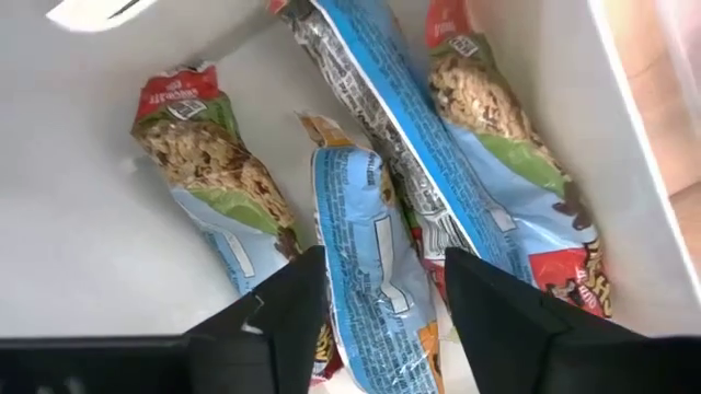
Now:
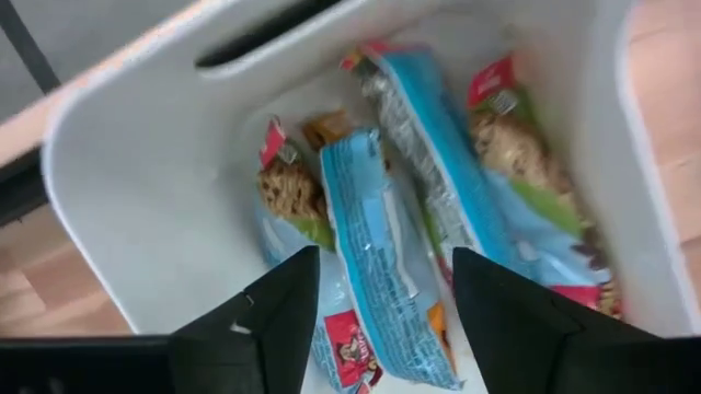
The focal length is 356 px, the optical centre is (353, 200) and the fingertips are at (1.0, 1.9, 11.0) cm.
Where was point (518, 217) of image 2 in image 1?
[492, 177]
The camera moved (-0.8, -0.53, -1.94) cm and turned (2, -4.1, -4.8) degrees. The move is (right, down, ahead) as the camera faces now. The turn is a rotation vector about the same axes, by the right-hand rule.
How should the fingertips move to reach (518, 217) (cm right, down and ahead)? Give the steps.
Same point in image 1: (492, 177)
Lens distortion: small
Without the rotation = (492, 177) rotated by (-2, 4.1, 4.8) degrees = (523, 202)
Shift in y = 202 − 217 = -15 px
Pixels from centre = 202 − 200 = 2 px
Depth = (focal length × move down − pixels from centre × move ahead) ÷ shift = (356 × (-0.53) − 2 × (-1.94)) ÷ (-15) = (-188.68 − (-3.88)) ÷ (-15) = -184.8 ÷ (-15) = 12.3 cm
Right of the camera = (x − centre x) × depth ÷ focal length = (518 − 353) × 12.3 ÷ 356 = 5.7 cm
Down from the camera = (y − centre y) × depth ÷ focal length = (217 − 200) × 12.3 ÷ 356 = 0.6 cm
From the fingertips = (right, down, depth) − fingertips = (5.7, 0.6, 12.3) − (1.0, 1.9, 11.0) = (4.7, -1.3, 1.3) cm
If I closed now, would that point be between the fingertips? no
